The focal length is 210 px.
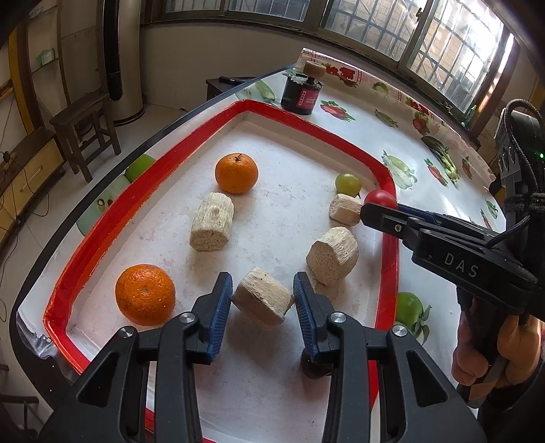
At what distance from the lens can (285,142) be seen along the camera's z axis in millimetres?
239

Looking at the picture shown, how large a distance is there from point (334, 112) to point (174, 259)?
381 mm

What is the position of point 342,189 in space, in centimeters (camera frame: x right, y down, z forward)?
(8.0, -3.4, 19.6)

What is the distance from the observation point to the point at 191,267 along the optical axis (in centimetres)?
13.6

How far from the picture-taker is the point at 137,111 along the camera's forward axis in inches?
55.78

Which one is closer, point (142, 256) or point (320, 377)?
point (320, 377)

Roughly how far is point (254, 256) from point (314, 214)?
7.0cm

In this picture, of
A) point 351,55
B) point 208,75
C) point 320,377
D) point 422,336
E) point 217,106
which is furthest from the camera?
point 208,75

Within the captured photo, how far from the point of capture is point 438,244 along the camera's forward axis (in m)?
0.08

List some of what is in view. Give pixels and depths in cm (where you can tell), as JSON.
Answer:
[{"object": "red-rimmed white tray", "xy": [143, 201], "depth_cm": 14.2}, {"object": "red tomato", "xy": [379, 198], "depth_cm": 15.3}, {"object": "green fruit", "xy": [347, 184], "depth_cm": 19.2}, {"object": "wooden stool", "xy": [85, 126]}]

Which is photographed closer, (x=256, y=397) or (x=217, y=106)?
(x=256, y=397)

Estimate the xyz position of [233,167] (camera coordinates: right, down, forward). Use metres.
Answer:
(-0.022, -0.044, 0.159)

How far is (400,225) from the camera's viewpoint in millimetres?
120

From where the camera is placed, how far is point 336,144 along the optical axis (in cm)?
22.8

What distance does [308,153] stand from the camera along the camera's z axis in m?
0.24

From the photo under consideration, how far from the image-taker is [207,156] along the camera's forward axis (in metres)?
0.20

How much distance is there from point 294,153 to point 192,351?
0.22 m

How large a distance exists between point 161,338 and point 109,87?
1.91 m
